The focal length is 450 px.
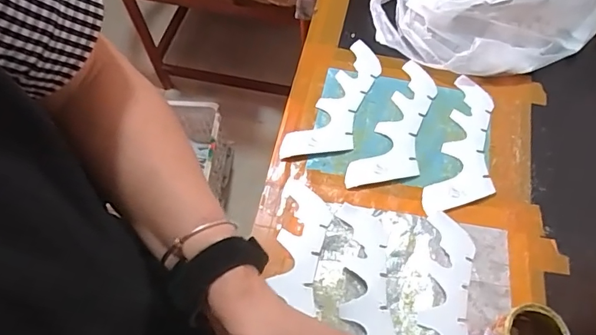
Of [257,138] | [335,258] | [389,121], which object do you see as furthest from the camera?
[257,138]

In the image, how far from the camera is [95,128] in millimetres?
313

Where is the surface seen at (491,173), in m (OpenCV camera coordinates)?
(0.253, 0.008, 0.564)

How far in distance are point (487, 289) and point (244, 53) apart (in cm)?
114.6

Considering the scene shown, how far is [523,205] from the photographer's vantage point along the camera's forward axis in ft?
1.779

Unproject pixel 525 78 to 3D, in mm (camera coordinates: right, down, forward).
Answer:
(336, -132, 627)

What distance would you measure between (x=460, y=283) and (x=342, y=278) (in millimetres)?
134

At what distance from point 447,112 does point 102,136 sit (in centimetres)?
45.2

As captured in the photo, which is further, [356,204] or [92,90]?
[356,204]

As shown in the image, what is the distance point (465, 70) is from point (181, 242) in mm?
486

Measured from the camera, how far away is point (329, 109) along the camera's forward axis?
2.037 ft

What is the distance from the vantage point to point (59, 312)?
22.1cm

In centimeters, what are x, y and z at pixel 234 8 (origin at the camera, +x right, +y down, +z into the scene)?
(-15.8, -40.8, 116.2)

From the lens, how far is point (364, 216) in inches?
21.58

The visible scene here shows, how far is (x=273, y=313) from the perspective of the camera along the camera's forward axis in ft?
0.932

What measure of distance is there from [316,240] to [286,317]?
254 mm

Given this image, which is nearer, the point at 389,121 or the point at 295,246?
the point at 295,246

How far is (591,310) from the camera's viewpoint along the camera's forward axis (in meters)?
0.485

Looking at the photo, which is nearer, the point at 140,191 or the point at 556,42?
the point at 140,191

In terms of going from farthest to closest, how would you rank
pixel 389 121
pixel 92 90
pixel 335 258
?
pixel 389 121, pixel 335 258, pixel 92 90

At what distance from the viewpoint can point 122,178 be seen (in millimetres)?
316

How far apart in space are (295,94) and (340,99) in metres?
0.065

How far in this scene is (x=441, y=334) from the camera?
18.90 inches
